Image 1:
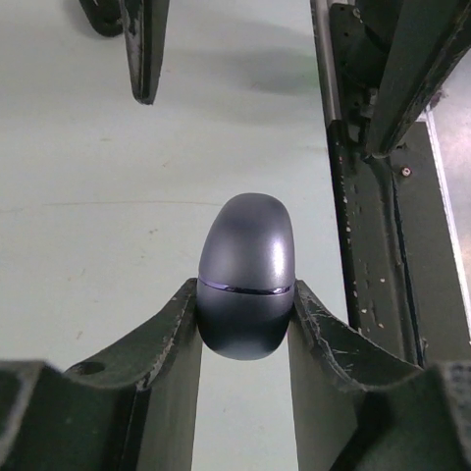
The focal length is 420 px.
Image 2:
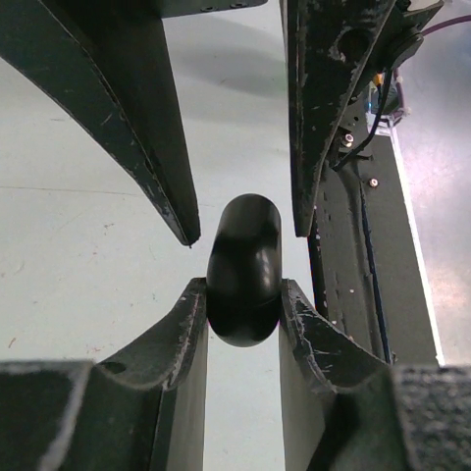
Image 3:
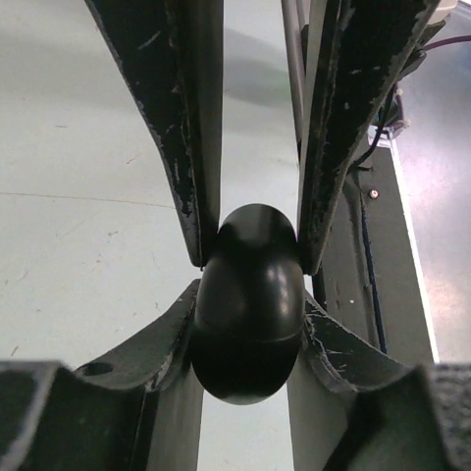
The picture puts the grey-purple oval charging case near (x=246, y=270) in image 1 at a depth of 11 cm.
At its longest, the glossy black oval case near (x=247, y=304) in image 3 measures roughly 5 cm.
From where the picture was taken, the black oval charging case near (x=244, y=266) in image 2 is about 12 cm away.
